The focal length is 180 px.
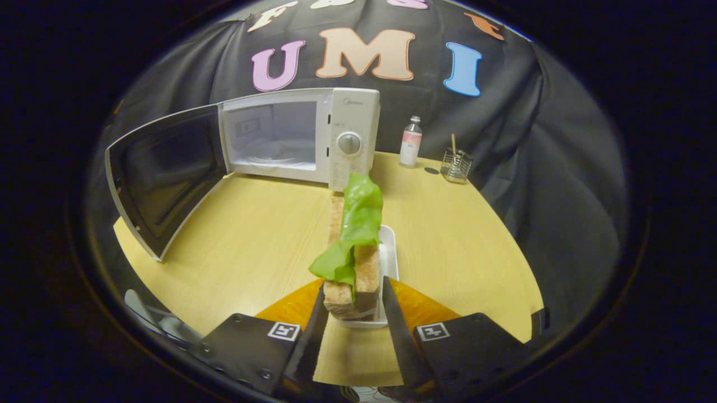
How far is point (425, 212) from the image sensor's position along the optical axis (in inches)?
15.57

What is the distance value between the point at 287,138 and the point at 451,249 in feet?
1.527

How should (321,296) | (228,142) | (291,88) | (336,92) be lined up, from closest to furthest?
1. (321,296)
2. (336,92)
3. (228,142)
4. (291,88)

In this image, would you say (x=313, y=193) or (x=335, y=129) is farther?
(x=313, y=193)

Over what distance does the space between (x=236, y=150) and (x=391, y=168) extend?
481mm

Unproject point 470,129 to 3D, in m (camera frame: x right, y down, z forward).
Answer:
(0.453, -0.351, 0.571)

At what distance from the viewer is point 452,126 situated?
582 mm

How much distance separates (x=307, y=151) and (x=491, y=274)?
1.703ft

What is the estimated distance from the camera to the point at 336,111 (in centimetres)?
27.9

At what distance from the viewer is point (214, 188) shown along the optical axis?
0.382 meters

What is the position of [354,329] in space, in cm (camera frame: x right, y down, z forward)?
(-0.6, 17.0, 17.0)

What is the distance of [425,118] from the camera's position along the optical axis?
582mm

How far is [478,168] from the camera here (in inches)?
26.97

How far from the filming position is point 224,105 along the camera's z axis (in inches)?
11.31

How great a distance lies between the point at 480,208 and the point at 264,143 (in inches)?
24.71

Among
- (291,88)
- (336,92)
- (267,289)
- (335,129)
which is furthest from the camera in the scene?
(291,88)

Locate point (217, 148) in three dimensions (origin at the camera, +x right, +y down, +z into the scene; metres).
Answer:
(-0.371, -0.169, 0.341)

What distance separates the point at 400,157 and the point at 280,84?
60.6cm

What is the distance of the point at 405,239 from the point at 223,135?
0.527 m

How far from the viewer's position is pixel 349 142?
0.311m

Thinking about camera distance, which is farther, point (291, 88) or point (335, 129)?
point (291, 88)

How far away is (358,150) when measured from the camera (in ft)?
1.055

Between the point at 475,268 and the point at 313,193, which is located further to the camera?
the point at 313,193
